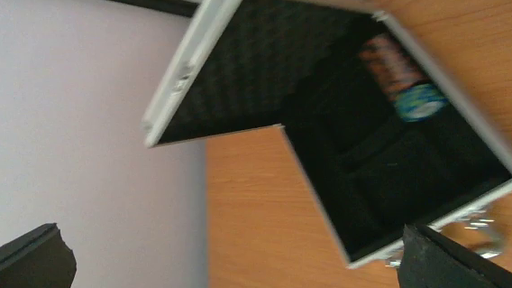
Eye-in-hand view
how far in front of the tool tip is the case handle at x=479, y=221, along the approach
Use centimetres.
17.5 centimetres forward.
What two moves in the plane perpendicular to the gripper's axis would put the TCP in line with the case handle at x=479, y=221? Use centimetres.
You'd move 21.9 centimetres to the right and 14.8 centimetres down.
